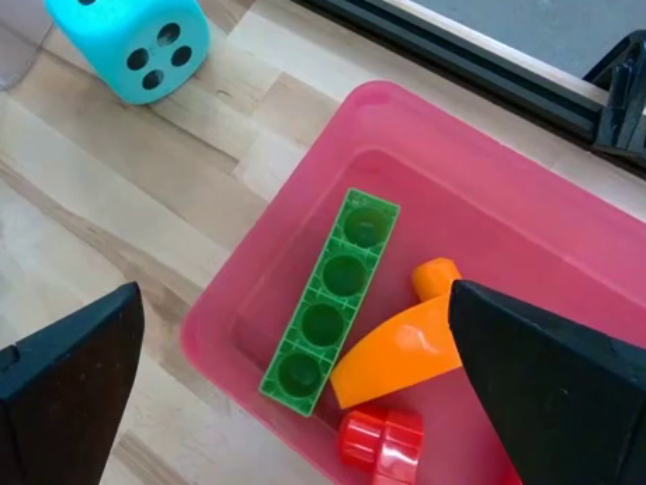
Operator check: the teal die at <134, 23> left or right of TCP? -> The answer is left.
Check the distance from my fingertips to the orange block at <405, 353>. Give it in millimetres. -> The gap is 158 millimetres.
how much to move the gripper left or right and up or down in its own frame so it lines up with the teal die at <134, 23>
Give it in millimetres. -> The alignment correction needed for the teal die at <134, 23> in the gripper's own frame is 90 millimetres left and 77 millimetres up.
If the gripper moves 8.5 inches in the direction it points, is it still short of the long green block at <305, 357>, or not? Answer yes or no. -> No.
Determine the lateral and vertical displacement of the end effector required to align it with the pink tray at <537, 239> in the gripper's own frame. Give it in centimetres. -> Move the gripper 15.9 centimetres right and 4.8 centimetres down.
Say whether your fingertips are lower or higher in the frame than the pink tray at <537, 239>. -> The fingertips are lower in the frame.
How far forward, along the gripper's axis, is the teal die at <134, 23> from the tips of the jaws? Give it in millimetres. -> Roughly 204 millimetres.
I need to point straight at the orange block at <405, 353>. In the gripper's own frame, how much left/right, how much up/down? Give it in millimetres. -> You'd move 65 millimetres right and 92 millimetres down.
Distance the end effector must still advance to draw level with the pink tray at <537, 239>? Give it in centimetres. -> Something like 16.7 centimetres.
